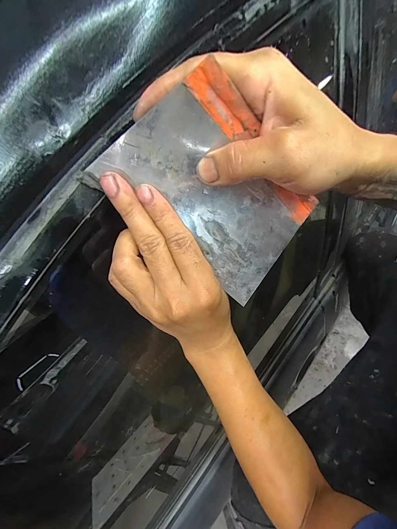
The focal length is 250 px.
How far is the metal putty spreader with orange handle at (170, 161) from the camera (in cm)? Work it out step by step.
Opposite edges: (138, 119), (292, 239)
Physical span ~ 13.7 cm
Span in pixels = sqrt((292 - 138)**2 + (239 - 119)**2) = 195 px
Depth = focal length * physical span / span in pixels = 250 * 13.7 / 195 = 17.6 cm
